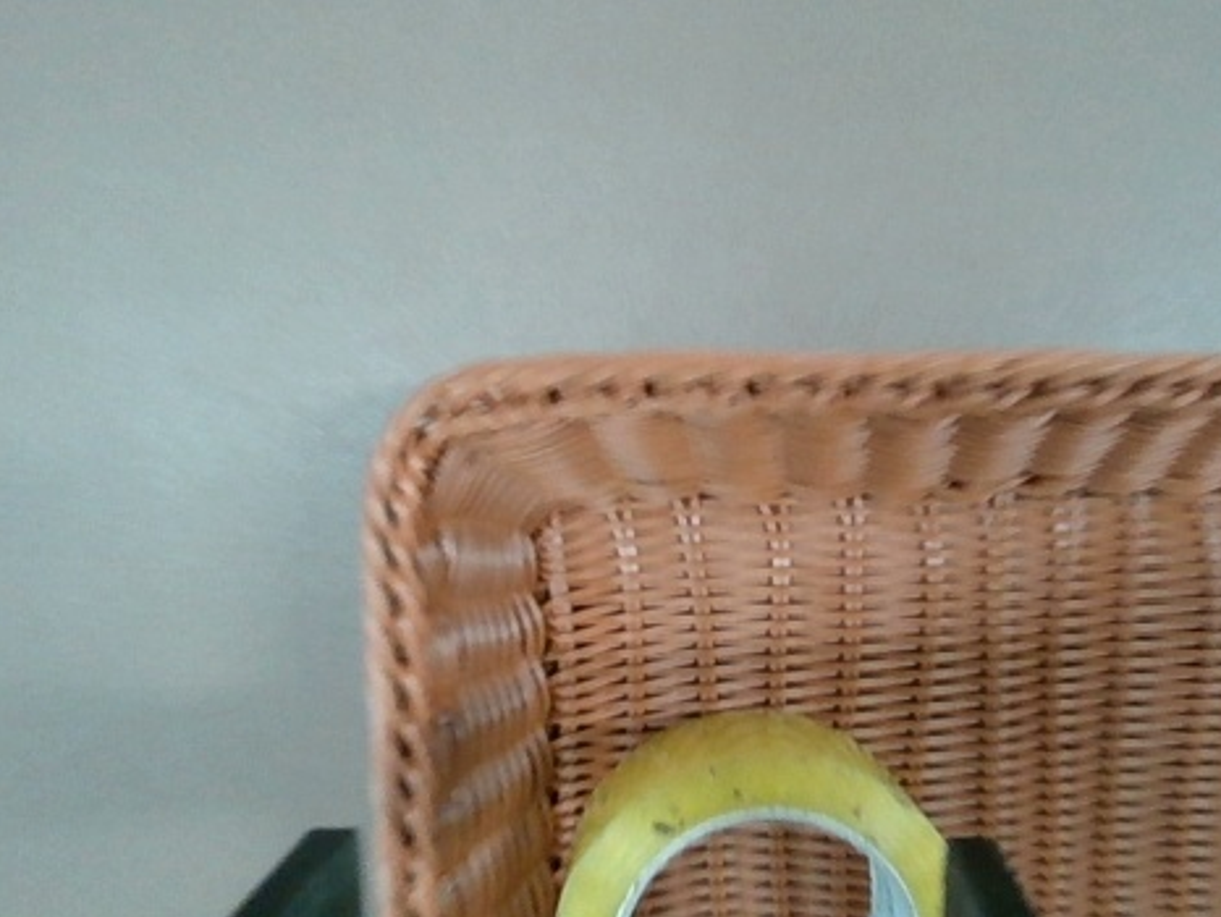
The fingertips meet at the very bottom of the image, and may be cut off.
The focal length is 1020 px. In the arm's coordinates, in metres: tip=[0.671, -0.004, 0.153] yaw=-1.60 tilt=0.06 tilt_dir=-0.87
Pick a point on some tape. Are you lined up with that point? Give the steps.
Tape: at (748, 795)
Where the gripper would land: (660, 745)
Gap right in the image ≈ 0.020 m
Gap up in the image ≈ -0.006 m
Image right, in the arm's axes = (cos(yaw), sin(yaw)) = (cos(-1.60), sin(-1.60)) = (-0.029, -1.000)
Image up, in the arm's axes = (-sin(yaw), cos(yaw)) = (1.000, -0.029)
Move = gap right · image right + gap up · image up = 0.020 · (-0.029, -1.000) + (-0.006) · (1.000, -0.029) = (-0.007, -0.020) m
Goal = tip + move = (0.671, -0.004) + (-0.007, -0.020) = (0.664, -0.024) m
Length of the move = √((-0.007)² + (-0.020)²) = 0.021 m
Lined up (within 0.02 m)? 0.021 ≥ 0.02, so no
